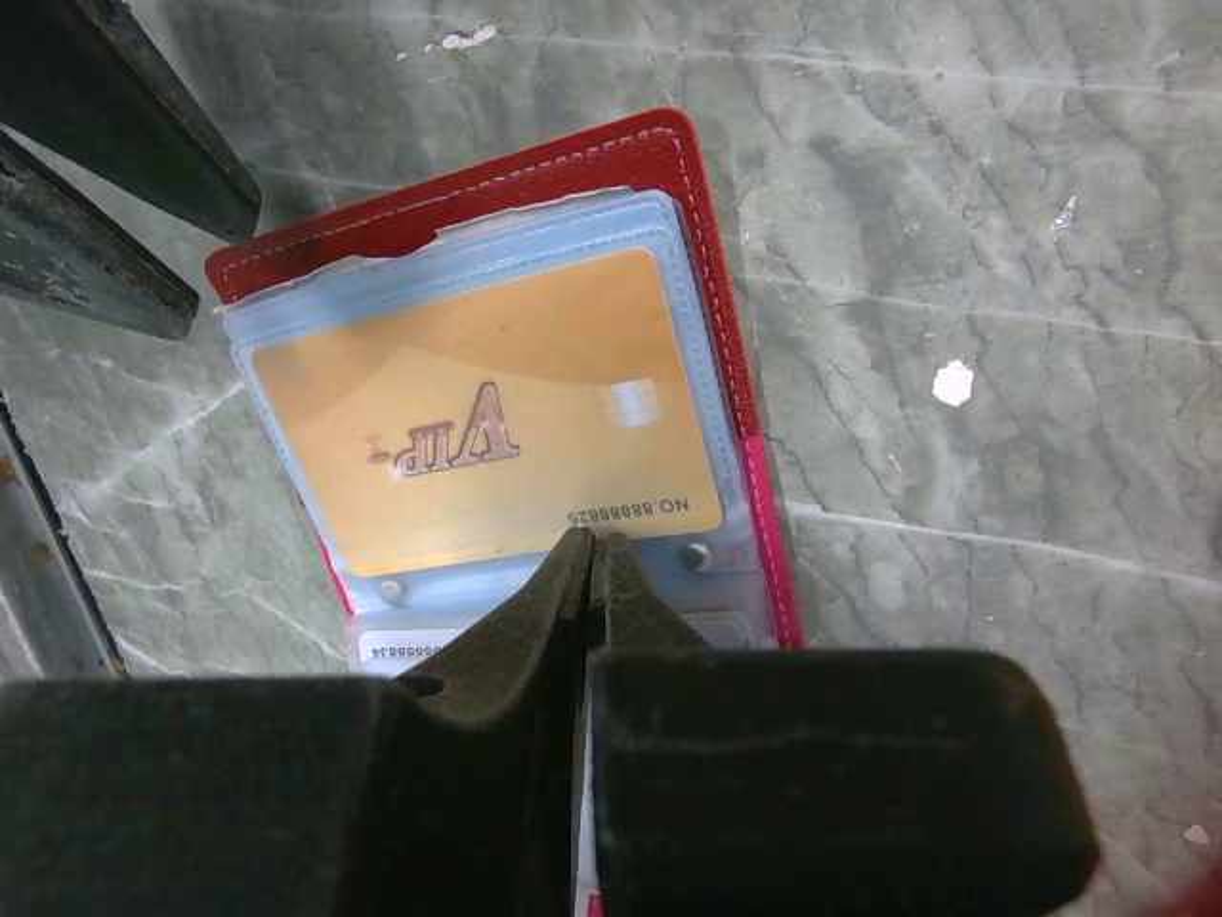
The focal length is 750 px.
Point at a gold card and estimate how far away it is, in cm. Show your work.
Location: (482, 421)
Edge pixels: (450, 296), (518, 553)
Apparent size = sqrt((518 - 450)^2 + (553 - 296)^2) = 266 px
Real size: about 5.2 cm
Distance from the camera = focal length * real size / apparent size = 750 * 5.2 / 266 = 14.7 cm
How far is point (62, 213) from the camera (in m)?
0.09
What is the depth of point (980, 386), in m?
0.13
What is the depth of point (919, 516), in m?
0.14
